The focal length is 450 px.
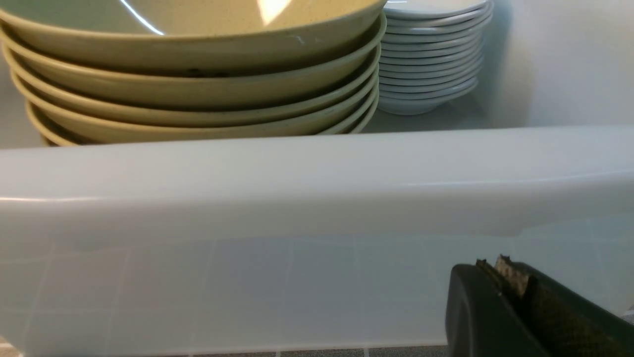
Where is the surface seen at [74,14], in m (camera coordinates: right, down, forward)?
(-0.157, -0.109, 0.288)

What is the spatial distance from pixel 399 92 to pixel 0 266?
314 mm

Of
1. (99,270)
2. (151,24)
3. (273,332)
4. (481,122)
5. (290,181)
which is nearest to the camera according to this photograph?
(290,181)

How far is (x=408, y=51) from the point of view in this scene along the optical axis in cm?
36.4

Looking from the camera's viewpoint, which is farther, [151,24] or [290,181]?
[151,24]

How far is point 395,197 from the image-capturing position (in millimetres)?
127

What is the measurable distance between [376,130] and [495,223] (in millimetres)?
287

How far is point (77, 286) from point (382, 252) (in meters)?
0.118

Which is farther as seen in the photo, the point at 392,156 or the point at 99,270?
the point at 99,270

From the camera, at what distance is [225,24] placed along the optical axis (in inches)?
13.66

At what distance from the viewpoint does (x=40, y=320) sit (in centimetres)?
19.9

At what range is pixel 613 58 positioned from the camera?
0.259m

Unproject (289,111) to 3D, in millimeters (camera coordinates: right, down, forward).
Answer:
(-14, -35, 213)

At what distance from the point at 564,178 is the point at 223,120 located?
5.46 inches

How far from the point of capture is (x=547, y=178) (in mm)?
127

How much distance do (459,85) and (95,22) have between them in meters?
0.288

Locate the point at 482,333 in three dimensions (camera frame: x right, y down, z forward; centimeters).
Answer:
(3.2, 2.9, 8.7)

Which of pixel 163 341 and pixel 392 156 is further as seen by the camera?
pixel 163 341

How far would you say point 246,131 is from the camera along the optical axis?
0.684 ft

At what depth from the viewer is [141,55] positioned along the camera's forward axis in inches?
7.20

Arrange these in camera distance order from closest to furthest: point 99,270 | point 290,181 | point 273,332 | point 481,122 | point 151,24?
point 290,181
point 99,270
point 273,332
point 151,24
point 481,122

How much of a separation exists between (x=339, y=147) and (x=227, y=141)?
36 mm

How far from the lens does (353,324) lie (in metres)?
0.220
